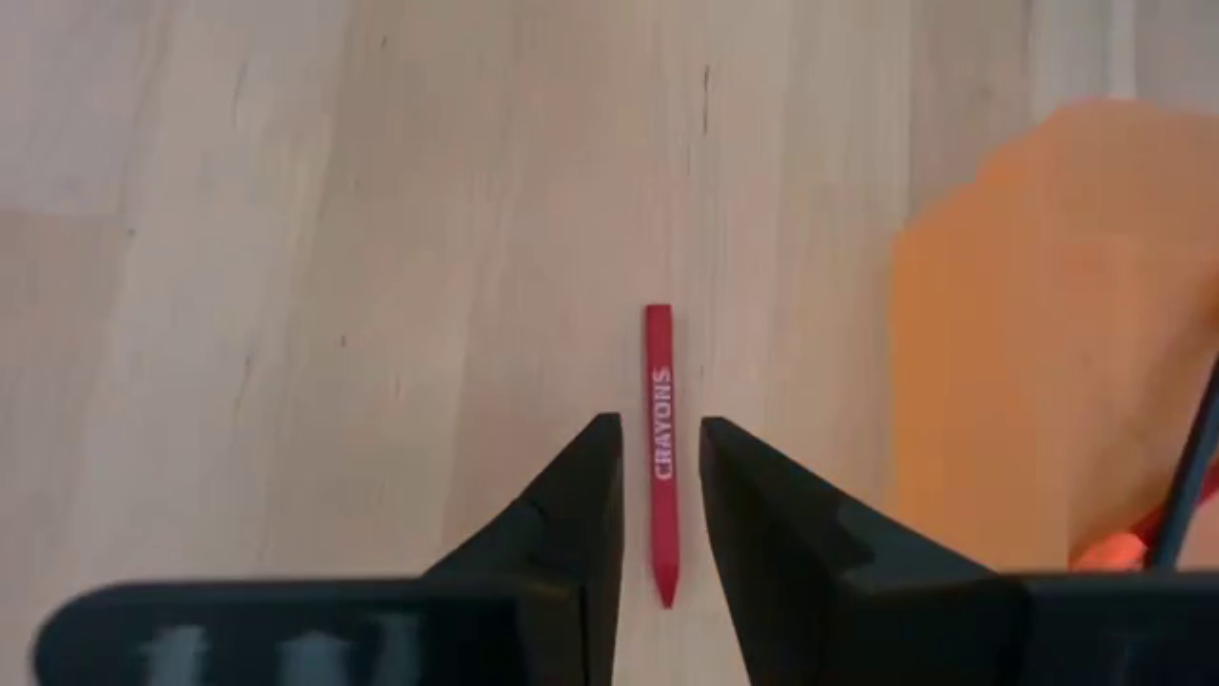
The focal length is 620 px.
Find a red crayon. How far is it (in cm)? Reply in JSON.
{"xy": [659, 382], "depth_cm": 18.7}
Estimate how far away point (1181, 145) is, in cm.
16.1
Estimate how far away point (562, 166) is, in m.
0.193
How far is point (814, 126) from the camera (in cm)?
20.9
